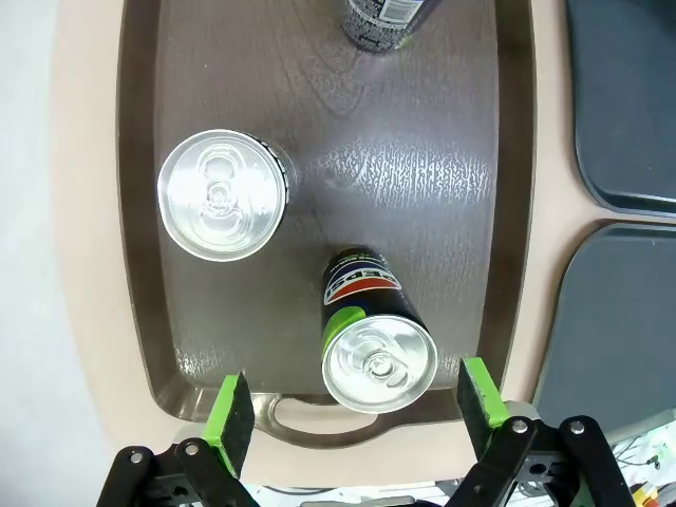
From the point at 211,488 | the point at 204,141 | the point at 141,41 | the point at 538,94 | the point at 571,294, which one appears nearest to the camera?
the point at 211,488

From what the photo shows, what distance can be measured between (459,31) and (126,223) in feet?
0.896

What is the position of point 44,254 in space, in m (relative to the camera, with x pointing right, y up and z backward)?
(-0.258, 0.004, -0.268)

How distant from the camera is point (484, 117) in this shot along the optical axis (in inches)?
9.78

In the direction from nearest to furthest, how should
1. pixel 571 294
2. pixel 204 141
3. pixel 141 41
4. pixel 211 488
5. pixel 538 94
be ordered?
pixel 211 488 → pixel 204 141 → pixel 141 41 → pixel 538 94 → pixel 571 294

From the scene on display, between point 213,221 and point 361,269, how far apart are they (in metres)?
0.095

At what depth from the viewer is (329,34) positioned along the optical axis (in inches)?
9.07

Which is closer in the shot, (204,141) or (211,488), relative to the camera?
(211,488)

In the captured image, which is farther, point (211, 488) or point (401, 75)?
point (401, 75)

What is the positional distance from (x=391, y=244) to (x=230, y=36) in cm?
18.8

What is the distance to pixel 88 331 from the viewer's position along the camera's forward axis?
0.289 m

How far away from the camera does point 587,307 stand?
11.67 inches

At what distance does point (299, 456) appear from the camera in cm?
33.2

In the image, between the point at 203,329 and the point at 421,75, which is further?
the point at 203,329

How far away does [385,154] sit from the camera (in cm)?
25.4

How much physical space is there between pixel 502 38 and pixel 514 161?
0.094 meters

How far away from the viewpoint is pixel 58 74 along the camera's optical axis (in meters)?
0.227

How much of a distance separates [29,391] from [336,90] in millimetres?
443

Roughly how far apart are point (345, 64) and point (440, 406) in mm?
277

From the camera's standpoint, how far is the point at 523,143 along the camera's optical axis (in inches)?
9.44

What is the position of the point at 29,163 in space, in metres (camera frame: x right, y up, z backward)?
(-0.266, 0.082, -0.246)

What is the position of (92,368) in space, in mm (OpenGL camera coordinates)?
(-232, -104, -300)

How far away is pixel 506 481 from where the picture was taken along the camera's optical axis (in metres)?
0.076
